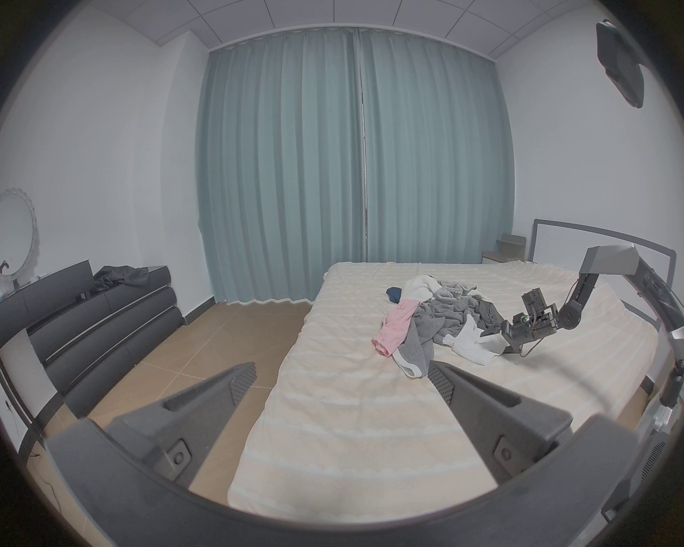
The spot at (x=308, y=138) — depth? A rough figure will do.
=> ~53 in
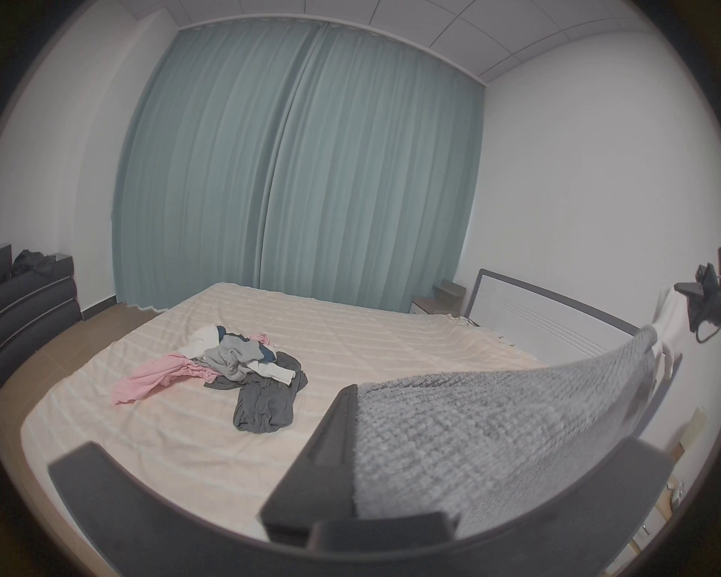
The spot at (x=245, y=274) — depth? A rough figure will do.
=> ~53 in
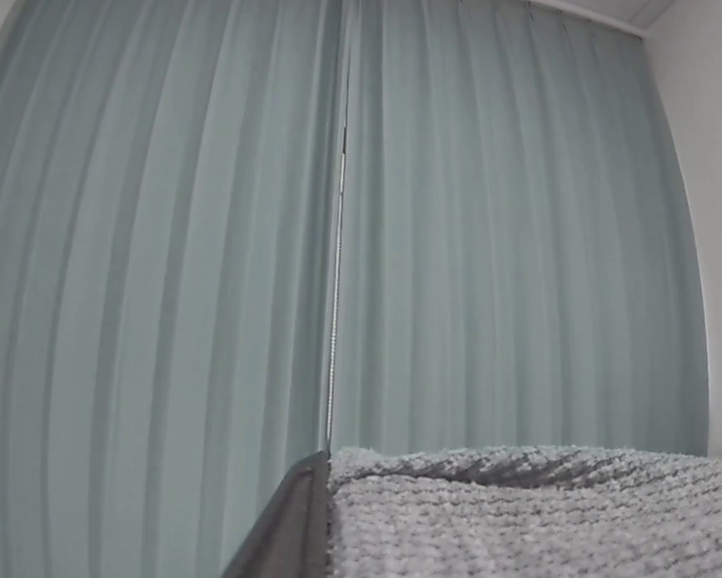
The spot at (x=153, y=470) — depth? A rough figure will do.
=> ~49 in
